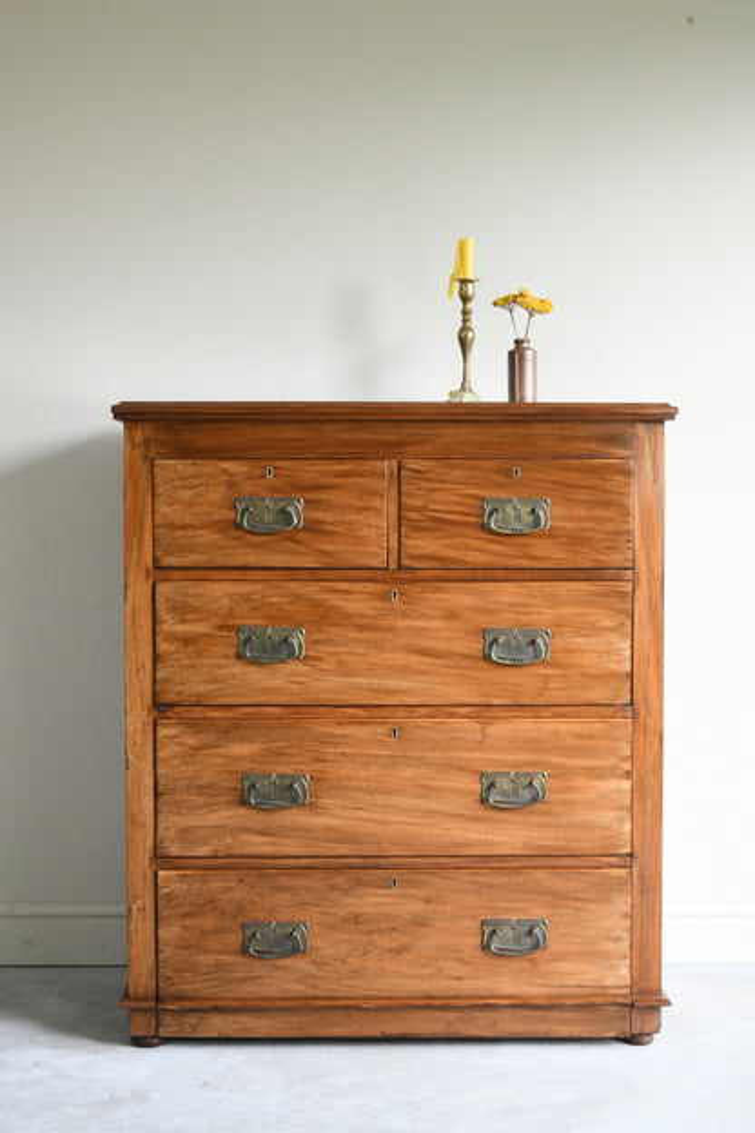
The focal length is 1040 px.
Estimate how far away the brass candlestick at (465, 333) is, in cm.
246.3
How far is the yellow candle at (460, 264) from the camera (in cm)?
241.8
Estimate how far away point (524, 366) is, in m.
2.40
